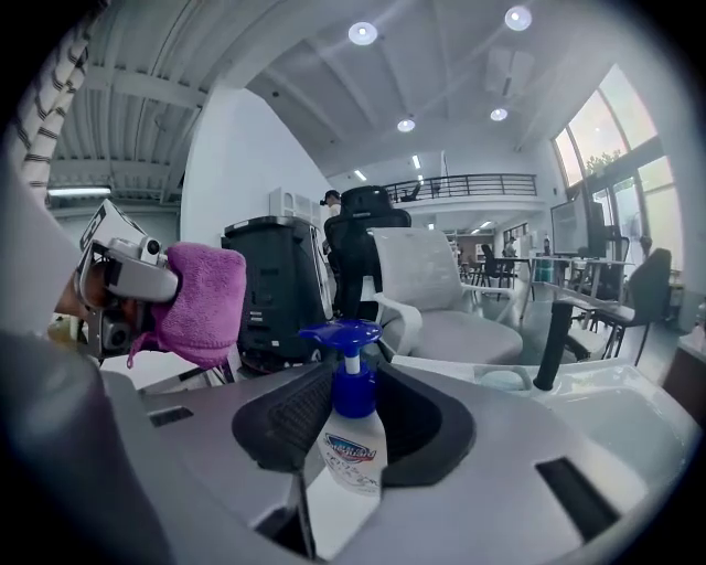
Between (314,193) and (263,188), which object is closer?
(263,188)

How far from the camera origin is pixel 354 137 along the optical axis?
447.2 centimetres

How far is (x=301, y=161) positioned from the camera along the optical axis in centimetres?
267.9

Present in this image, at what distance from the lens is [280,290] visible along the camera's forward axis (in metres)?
0.929

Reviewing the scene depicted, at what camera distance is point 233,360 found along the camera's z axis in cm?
96.7

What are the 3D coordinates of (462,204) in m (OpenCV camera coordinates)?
(3.396, -2.419, 4.410)

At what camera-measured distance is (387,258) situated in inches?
28.86

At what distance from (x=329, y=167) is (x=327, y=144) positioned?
821 mm

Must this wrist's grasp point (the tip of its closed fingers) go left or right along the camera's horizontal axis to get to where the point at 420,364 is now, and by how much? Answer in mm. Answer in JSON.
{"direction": "right", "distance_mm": 167}

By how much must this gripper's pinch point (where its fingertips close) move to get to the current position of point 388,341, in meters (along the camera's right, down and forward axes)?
(0.154, 0.199, 0.569)

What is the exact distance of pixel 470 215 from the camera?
4697mm

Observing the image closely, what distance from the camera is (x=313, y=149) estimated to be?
481.7 centimetres

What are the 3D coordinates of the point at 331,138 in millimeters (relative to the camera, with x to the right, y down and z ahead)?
(-750, -4761, 4505)

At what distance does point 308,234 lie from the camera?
1.076m

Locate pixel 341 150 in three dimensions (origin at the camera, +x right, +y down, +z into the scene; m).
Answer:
(-0.435, -4.509, 4.853)

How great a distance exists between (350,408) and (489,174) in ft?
21.629

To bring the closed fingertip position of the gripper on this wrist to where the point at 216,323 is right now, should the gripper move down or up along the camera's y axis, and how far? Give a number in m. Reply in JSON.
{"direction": "up", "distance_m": 0.025}

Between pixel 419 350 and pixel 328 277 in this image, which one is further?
pixel 328 277

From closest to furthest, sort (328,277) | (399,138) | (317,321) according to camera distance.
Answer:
(317,321) → (328,277) → (399,138)

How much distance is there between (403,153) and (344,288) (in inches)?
231.70

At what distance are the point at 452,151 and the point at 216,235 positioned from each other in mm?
6607

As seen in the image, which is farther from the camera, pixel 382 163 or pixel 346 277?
pixel 382 163

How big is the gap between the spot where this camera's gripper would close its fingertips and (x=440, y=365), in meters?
0.344

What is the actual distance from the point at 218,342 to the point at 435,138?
6.684 m

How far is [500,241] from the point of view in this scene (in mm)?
5049

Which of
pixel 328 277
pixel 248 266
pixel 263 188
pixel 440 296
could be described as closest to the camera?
pixel 440 296

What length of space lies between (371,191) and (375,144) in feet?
18.318
